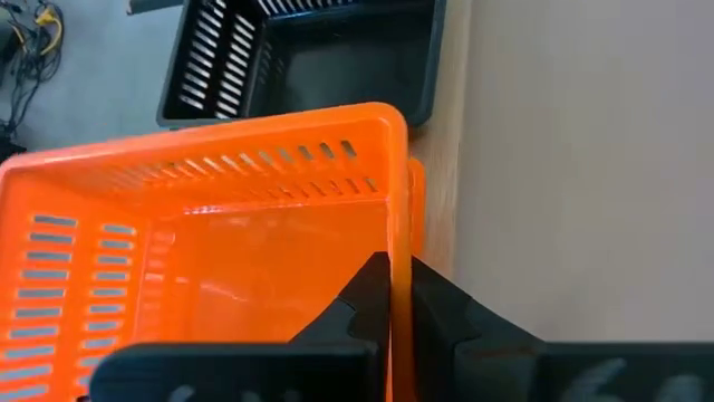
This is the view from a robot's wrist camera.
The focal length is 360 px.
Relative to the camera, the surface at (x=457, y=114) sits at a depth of 19.8 cm.
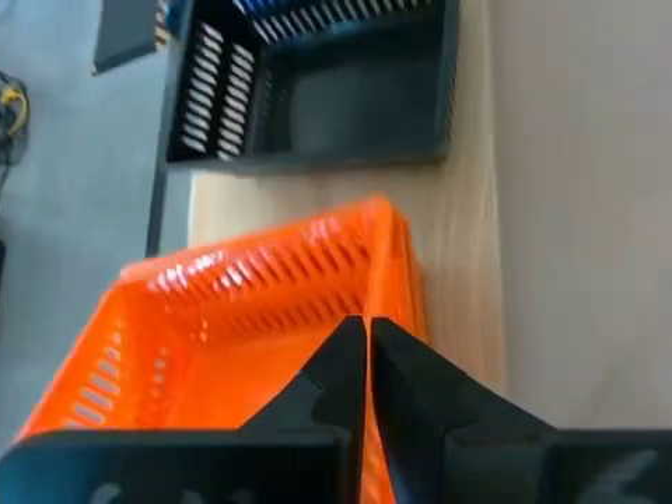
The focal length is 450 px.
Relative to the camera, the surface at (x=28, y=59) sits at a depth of 236.0 cm.
